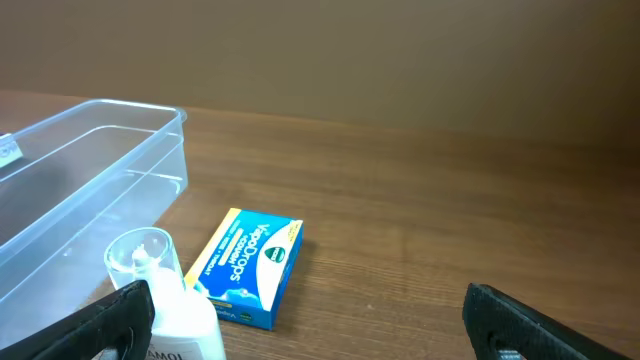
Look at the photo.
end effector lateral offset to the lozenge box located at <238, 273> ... 68 millimetres left
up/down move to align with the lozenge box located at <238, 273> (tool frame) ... 117 millimetres down
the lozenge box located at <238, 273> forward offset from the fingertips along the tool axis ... 147 millimetres
